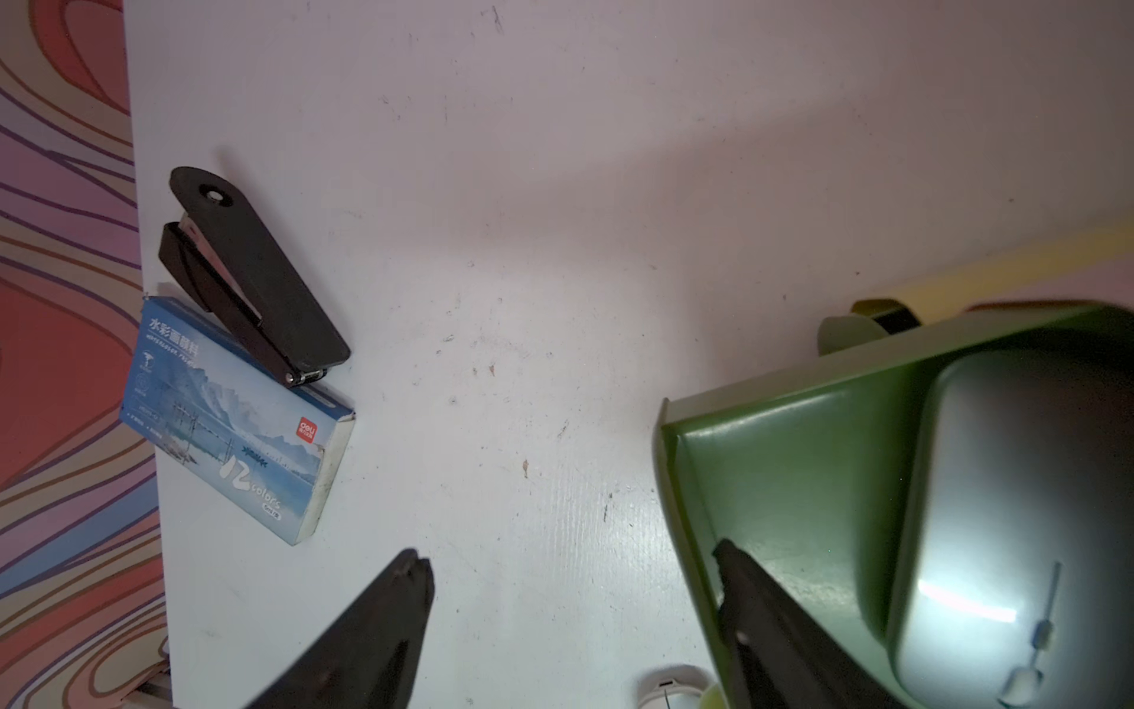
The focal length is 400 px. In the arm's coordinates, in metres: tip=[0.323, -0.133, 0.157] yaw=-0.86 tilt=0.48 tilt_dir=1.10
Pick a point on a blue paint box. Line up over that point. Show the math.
Blue paint box: at (238, 417)
Where the gripper would land: (615, 429)
Gap right in the picture ≈ -0.269 m
Gap up in the picture ≈ 0.000 m
Picture right, in the arm's axes = (cos(yaw), sin(yaw)) = (cos(-0.86), sin(-0.86)) = (0.652, -0.758)
Picture up, in the arm's axes = (-sin(yaw), cos(yaw)) = (0.758, 0.652)
Move = gap right · picture right + gap up · picture up = -0.269 · (0.652, -0.758) + 0.000 · (0.758, 0.652) = (-0.175, 0.204) m
Target = tip + move = (0.323, -0.133) + (-0.175, 0.204) = (0.148, 0.071) m
Distance to move = √((-0.175)² + 0.204²) = 0.269 m
Lined up before the move (within 0.02 m)? 0.269 ≥ 0.02, so no
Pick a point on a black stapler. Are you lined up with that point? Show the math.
Black stapler: at (251, 277)
Where the gripper would land: (615, 429)
Gap right in the picture ≈ -0.230 m
Gap up in the picture ≈ 0.090 m
Picture right, in the arm's axes = (cos(yaw), sin(yaw)) = (cos(-0.86), sin(-0.86)) = (0.652, -0.758)
Picture up, in the arm's axes = (-sin(yaw), cos(yaw)) = (0.758, 0.652)
Move = gap right · picture right + gap up · picture up = -0.230 · (0.652, -0.758) + 0.090 · (0.758, 0.652) = (-0.082, 0.233) m
Target = tip + move = (0.323, -0.133) + (-0.082, 0.233) = (0.241, 0.100) m
Distance to move = √((-0.082)² + 0.233²) = 0.247 m
Lined up (within 0.02 m)? 0.247 ≥ 0.02, so no
